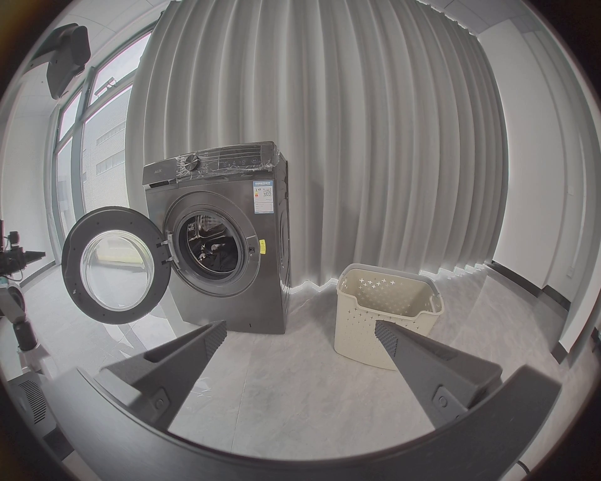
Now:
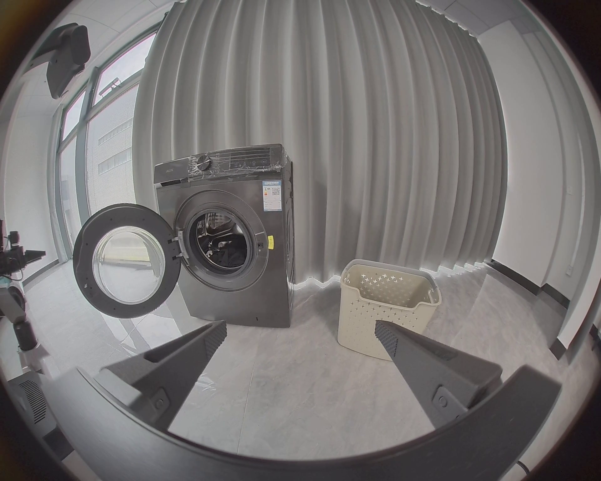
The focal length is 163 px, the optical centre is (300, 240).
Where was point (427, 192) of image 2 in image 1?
[428, 192]
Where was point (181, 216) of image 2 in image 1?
[170, 218]
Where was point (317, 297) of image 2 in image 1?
[314, 302]
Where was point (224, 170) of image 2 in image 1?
[213, 170]
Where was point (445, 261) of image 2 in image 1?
[446, 263]
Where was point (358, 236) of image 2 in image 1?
[356, 239]
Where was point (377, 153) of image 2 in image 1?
[375, 152]
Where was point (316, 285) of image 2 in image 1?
[313, 288]
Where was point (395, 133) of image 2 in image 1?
[395, 132]
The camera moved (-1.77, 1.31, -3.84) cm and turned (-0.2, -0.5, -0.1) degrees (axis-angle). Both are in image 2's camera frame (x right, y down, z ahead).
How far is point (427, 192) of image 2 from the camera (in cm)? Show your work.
In image 1: (428, 192)
Lens distortion: too large to triangulate
Estimated depth ≈ 96.4 cm
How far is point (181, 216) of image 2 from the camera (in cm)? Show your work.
In image 1: (170, 218)
Lens distortion: too large to triangulate
Estimated depth ≈ 60.1 cm
